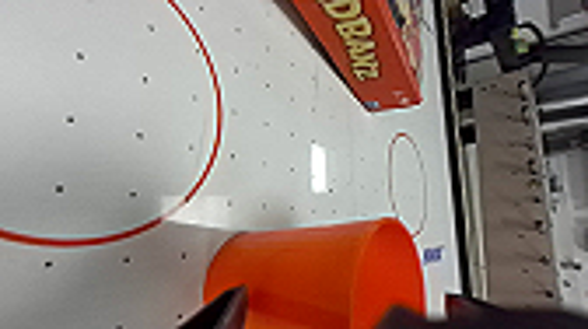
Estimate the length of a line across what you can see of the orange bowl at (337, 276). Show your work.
Real size ≈ 10.0 cm
Endpoints: (203, 291), (419, 268)
Size in pixels = √((419 - 203)² + (291 - 268)²) = 217 px
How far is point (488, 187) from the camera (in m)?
1.658
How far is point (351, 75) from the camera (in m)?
0.263
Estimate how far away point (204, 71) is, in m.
0.164
